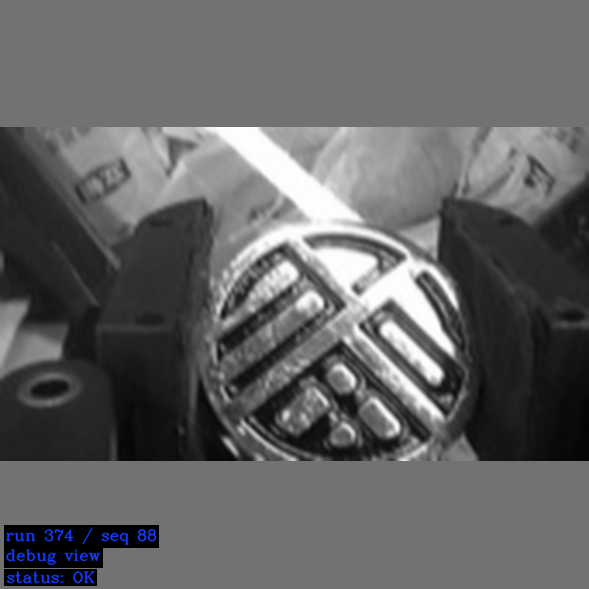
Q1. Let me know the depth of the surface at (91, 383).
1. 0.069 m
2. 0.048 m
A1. 1

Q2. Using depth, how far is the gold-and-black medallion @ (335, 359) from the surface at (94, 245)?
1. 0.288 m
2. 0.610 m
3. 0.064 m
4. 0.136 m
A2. 3

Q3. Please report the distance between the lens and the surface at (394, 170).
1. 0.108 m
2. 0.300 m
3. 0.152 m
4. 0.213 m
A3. 3

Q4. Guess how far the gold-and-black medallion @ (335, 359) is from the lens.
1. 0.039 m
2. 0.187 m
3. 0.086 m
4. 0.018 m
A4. 3

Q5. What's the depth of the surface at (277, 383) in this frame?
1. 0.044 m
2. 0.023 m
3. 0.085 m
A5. 3

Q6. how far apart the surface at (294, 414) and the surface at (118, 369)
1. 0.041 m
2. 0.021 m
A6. 2

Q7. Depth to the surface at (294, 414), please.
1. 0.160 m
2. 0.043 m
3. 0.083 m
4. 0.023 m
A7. 3

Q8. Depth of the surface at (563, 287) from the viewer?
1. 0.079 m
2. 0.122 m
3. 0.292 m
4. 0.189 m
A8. 1

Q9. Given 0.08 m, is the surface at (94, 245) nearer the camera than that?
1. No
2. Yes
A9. 1

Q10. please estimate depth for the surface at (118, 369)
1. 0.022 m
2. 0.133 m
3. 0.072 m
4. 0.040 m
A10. 3

